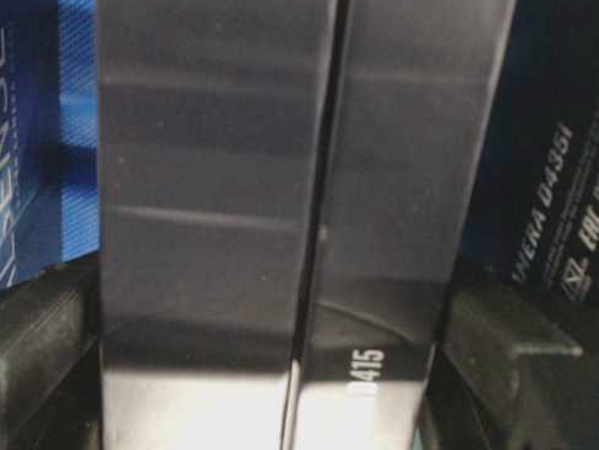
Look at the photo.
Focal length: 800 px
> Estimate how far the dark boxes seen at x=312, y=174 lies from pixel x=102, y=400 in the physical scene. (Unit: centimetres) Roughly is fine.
5 cm.
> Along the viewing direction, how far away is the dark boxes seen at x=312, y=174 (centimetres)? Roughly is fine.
10 cm.
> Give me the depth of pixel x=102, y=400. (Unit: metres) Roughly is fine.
0.12 m.
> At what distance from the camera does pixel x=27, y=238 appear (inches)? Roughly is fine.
7 in.
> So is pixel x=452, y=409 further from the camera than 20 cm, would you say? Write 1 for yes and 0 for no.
0
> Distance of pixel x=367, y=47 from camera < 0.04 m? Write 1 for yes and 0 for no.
0
